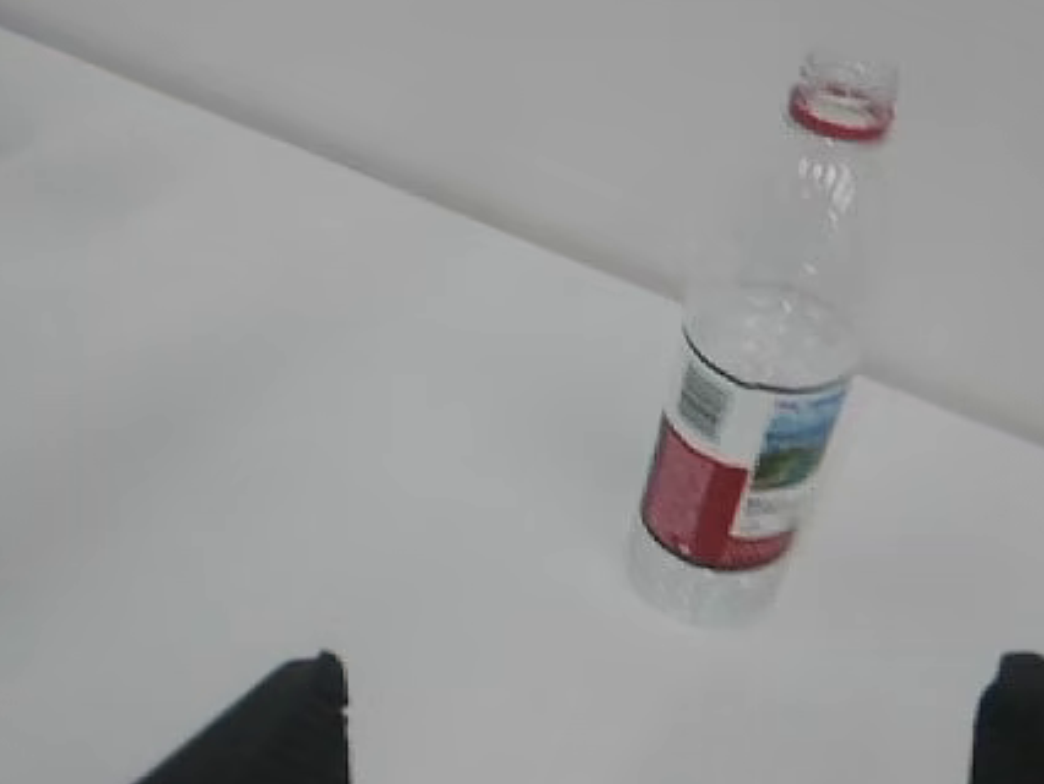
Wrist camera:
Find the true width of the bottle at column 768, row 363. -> roughly 60 mm
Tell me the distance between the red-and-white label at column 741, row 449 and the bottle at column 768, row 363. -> roughly 34 mm
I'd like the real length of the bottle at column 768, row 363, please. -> roughly 211 mm
